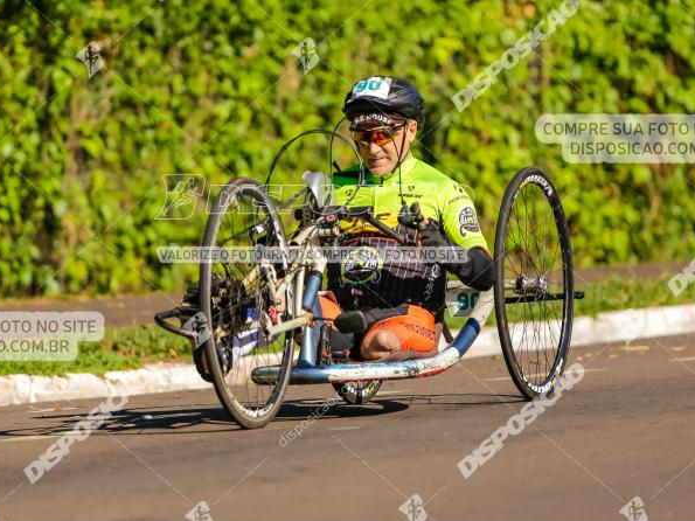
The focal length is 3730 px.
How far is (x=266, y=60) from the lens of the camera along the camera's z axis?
99.9 feet

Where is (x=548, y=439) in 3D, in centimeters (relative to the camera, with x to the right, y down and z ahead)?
(87, 78, 1620)

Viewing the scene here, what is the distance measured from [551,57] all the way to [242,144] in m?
4.15

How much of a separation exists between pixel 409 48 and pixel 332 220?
14526 millimetres

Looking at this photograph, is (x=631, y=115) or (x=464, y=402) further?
(x=631, y=115)

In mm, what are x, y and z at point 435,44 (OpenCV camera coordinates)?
(753, -1853, 32034)

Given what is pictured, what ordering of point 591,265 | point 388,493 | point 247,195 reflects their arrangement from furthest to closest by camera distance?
point 591,265 > point 247,195 > point 388,493

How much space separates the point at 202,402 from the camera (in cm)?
2051

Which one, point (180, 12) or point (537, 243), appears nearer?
point (537, 243)

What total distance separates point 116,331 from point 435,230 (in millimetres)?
7464

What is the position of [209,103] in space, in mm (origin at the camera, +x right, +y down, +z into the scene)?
(-1126, -1284, 30440)

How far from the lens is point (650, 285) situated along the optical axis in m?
30.3

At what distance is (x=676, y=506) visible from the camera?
13.2 meters

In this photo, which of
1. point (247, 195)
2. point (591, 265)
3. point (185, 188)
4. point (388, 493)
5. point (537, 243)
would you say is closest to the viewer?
point (388, 493)

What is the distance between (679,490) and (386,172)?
481 cm

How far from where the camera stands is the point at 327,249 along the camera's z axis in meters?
17.4

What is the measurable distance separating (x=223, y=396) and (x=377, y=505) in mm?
2983

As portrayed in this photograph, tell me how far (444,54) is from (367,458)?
16855 mm

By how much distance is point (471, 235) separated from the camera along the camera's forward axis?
18.1 m

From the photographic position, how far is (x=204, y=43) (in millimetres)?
30392

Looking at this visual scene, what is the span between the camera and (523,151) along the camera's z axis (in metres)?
33.2

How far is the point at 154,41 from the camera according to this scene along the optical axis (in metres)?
30.0

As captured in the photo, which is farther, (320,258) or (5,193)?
(5,193)
